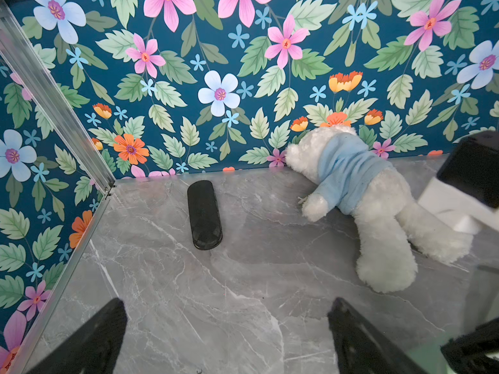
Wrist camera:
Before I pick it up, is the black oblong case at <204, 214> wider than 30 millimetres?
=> yes
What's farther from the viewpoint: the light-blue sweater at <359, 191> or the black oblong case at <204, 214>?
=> black oblong case
